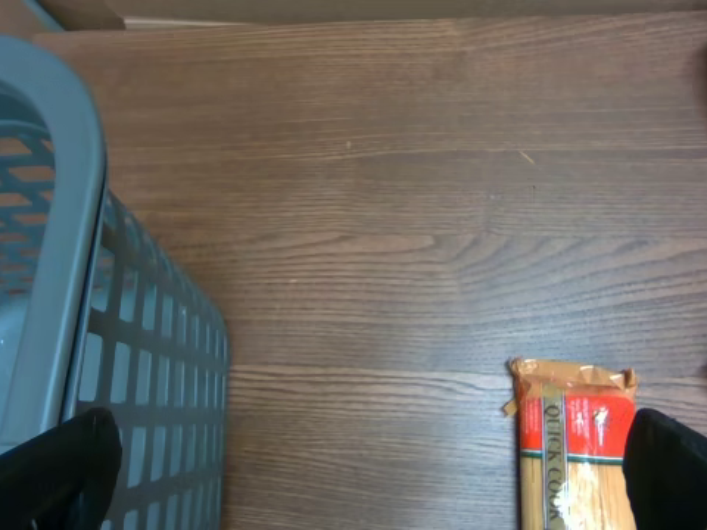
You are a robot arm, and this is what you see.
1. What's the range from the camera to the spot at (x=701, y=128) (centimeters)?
The spot at (x=701, y=128) sits about 44 cm away.
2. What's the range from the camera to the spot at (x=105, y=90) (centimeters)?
The spot at (x=105, y=90) sits about 54 cm away.
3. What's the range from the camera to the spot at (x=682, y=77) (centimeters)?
The spot at (x=682, y=77) sits about 46 cm away.
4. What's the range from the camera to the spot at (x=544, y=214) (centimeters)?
The spot at (x=544, y=214) sits about 43 cm away.
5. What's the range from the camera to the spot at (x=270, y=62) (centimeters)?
The spot at (x=270, y=62) sits about 52 cm away.
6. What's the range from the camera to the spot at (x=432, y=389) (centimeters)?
The spot at (x=432, y=389) sits about 40 cm away.
